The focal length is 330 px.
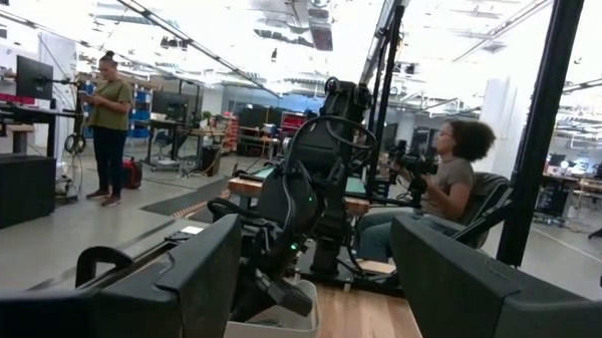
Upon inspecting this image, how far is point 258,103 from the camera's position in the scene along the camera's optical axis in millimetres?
5372

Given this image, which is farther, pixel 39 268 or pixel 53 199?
pixel 53 199

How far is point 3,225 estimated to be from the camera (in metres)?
2.623

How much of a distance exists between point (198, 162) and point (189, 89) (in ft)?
3.988

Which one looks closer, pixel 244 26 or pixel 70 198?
pixel 70 198

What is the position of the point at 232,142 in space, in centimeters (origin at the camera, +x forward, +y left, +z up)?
(535.9, 113.5, 42.9)

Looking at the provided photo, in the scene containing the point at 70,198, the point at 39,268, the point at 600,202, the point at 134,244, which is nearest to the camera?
the point at 39,268

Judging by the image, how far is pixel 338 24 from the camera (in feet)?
15.169

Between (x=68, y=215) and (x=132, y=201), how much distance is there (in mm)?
762

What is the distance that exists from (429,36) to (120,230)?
450.9 cm

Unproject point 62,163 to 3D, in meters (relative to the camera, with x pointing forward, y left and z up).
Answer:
(3.674, 2.757, 0.058)

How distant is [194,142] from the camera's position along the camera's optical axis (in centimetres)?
558.1

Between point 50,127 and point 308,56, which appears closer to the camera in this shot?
point 50,127

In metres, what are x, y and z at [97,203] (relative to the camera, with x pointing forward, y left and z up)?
(3.583, 2.287, -0.384)

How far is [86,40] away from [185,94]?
62.18 inches

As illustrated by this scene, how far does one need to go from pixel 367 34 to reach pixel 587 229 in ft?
13.838

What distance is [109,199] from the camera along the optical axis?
3.611 metres

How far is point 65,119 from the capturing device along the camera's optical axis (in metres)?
3.744

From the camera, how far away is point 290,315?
0.439 meters

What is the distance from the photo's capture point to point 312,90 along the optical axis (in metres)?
5.183

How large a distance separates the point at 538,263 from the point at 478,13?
116.13 inches

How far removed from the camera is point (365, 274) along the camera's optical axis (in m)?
0.718

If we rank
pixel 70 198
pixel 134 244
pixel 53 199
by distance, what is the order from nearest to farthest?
1. pixel 134 244
2. pixel 53 199
3. pixel 70 198
